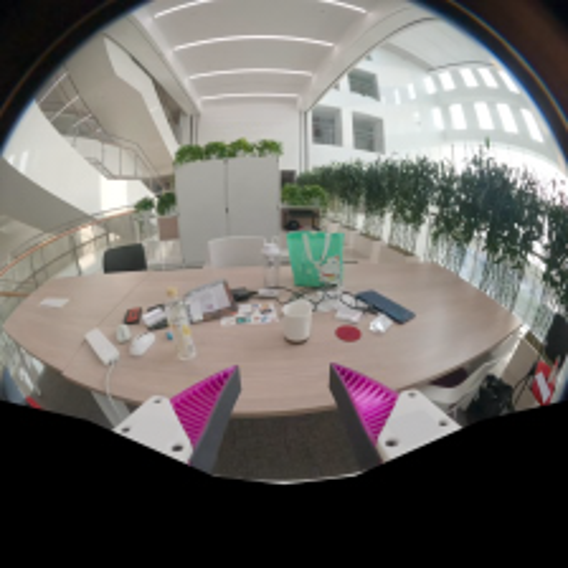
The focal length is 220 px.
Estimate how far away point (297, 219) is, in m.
3.647
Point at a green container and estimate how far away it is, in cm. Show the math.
Location: (315, 257)
Endpoints: (290, 259), (341, 259)
Span in pixels = 341 - 290 = 51 px
Actual span ~ 23.3 cm
Distance = focal length * actual span / span in pixels = 220 * 23.3 / 51 = 100.5 cm
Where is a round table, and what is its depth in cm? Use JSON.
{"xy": [381, 343], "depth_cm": 66.2}
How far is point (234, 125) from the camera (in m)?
6.797
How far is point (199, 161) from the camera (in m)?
2.822
